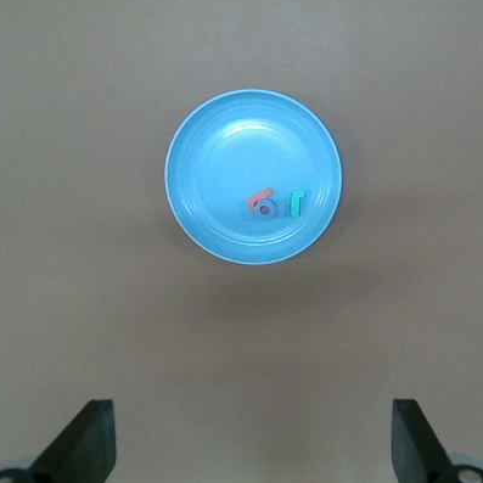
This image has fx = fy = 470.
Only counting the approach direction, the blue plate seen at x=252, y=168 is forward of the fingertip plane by 0.386 meters.
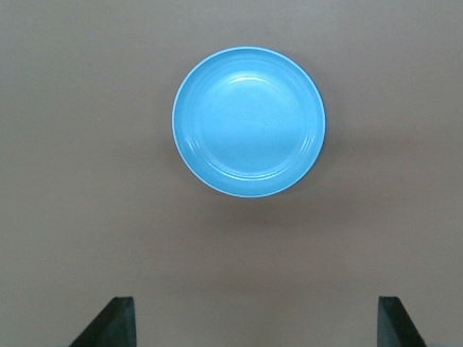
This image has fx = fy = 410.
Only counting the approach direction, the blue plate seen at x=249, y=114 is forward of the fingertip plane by 0.387 meters.
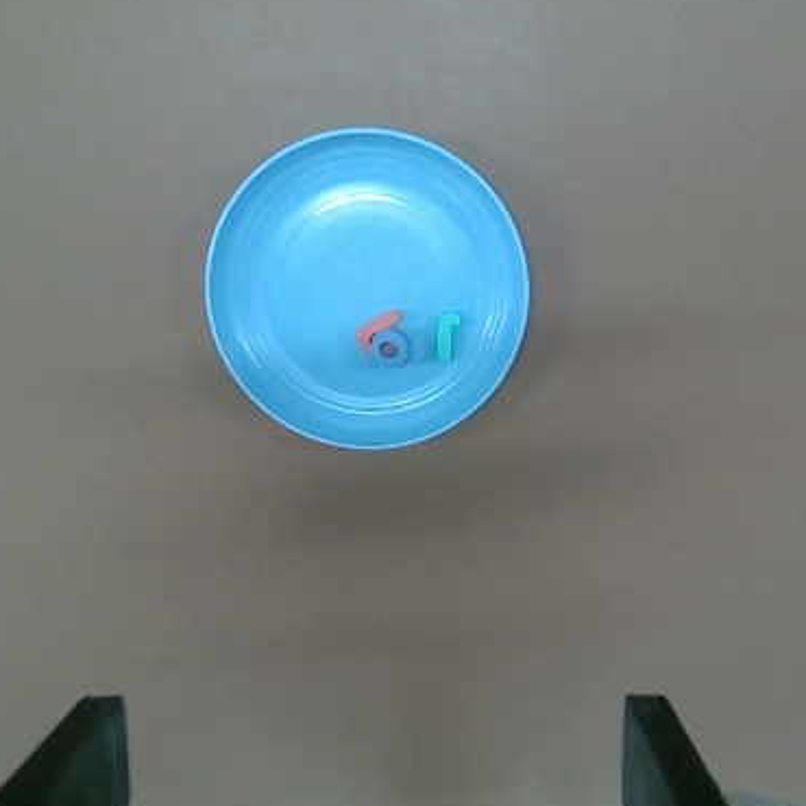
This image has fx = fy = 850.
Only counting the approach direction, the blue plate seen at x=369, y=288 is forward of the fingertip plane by 0.376 meters.
